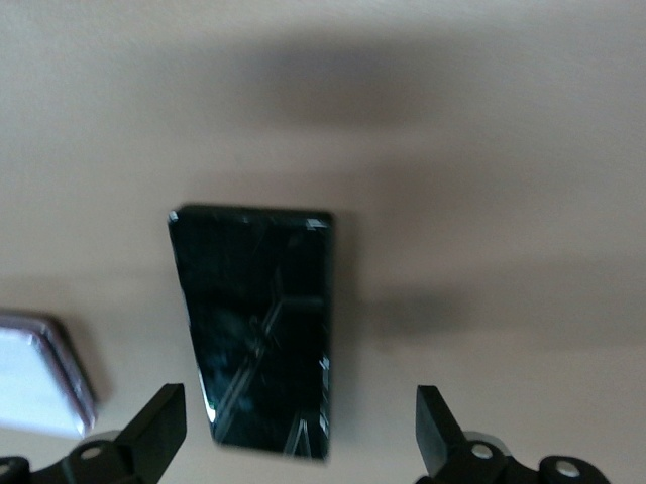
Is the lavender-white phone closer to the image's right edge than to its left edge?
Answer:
no
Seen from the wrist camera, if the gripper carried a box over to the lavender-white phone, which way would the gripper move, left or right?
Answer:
left
